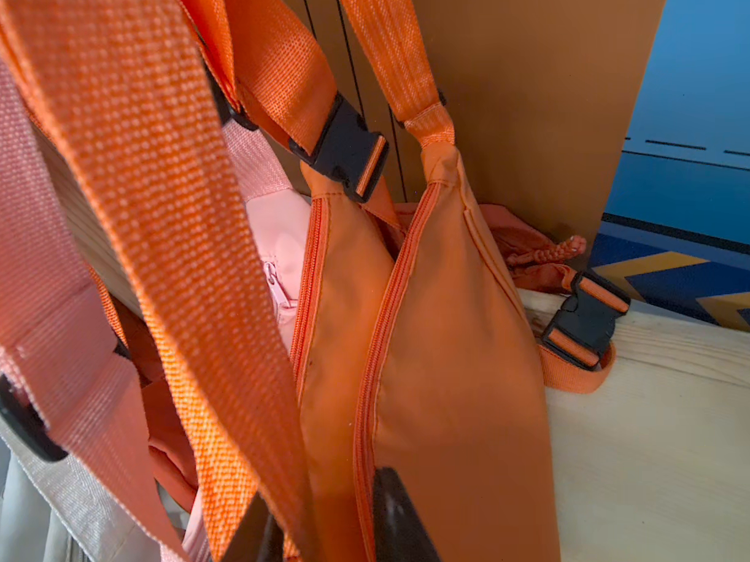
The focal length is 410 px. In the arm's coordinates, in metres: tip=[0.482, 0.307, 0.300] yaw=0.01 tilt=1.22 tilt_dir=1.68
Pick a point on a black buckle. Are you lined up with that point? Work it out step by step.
Black buckle: at (346, 151)
Going straight down, the gripper lands at: (331, 491)
Offset right in the image ~ 0.000 m
Offset up in the image ~ 0.177 m
Image right, in the arm's axes = (cos(yaw), sin(yaw)) = (cos(0.01), sin(0.01)) = (1.000, 0.010)
Image up, in the arm's axes = (-sin(yaw), cos(yaw)) = (-0.010, 1.000)
Move = offset right * image right + offset up * image up = 0.000 * (1.000, 0.010) + 0.177 * (-0.010, 1.000) = (-0.002, 0.177) m
Target = tip + move = (0.482, 0.307) + (-0.002, 0.177) = (0.480, 0.484) m
Distance to move = sqrt((-0.002)**2 + 0.177**2) = 0.177 m
Lined up (within 0.02 m)? 0.177 >= 0.02, so no
